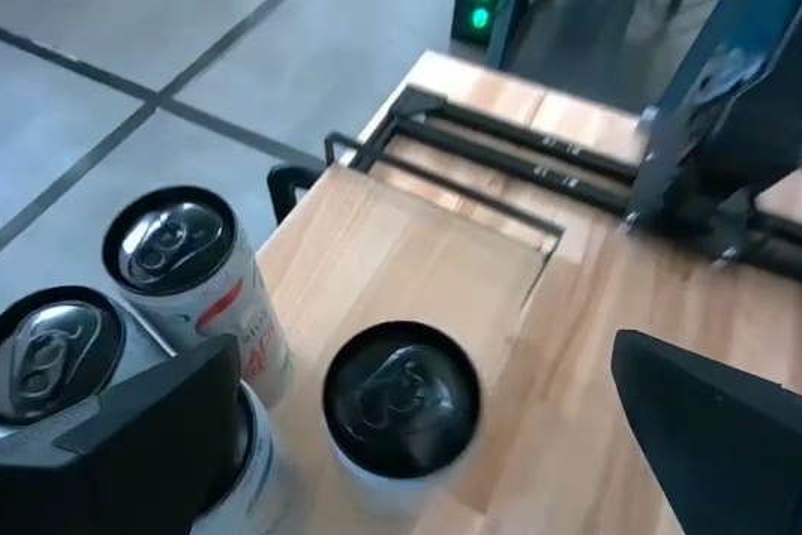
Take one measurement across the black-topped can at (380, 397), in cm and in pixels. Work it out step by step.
Actual size ≈ 5.5 cm
Edge pixels: (336, 357), (457, 468)
Size in the image = √((457 − 336)² + (468 − 357)²) = 164 px
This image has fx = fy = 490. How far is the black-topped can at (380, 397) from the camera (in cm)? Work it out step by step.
Distance from the camera = focal length × actual size ÷ size in the image = 490 × 5.5 ÷ 164 = 16.4 cm
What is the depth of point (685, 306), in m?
0.522
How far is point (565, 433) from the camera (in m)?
0.451
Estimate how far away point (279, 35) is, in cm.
216.9
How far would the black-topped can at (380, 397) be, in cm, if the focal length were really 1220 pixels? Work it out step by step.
Distance from the camera = focal length × actual size ÷ size in the image = 1220 × 5.5 ÷ 164 = 40.9 cm
